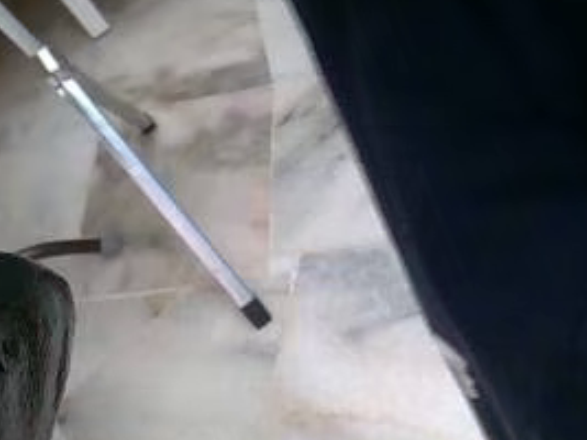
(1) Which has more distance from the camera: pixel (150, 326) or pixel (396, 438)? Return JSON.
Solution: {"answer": "pixel (150, 326)"}
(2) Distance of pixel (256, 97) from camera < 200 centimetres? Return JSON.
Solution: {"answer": true}
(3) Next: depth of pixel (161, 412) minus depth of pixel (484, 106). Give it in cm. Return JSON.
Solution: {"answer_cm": 88.7}
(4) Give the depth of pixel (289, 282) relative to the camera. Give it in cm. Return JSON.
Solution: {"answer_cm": 101.1}
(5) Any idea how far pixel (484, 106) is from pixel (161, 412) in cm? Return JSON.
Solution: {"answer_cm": 93.0}
